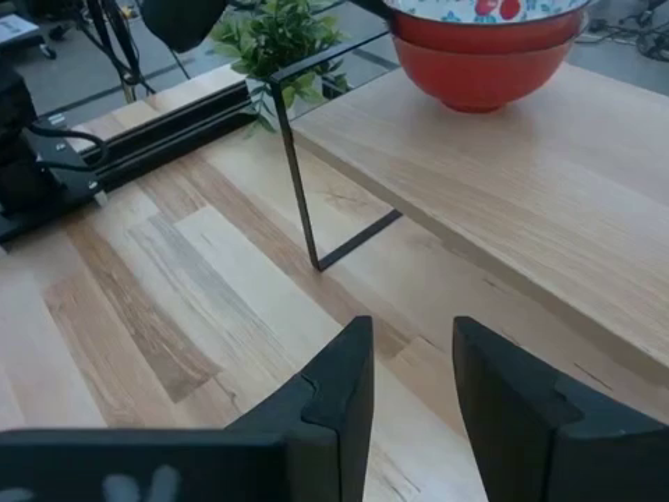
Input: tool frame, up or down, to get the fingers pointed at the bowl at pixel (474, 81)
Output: up
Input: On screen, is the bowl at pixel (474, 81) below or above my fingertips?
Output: above
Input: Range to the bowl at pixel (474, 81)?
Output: 25.5 centimetres
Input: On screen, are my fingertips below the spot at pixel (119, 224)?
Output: yes
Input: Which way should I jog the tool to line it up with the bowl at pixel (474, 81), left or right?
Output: right
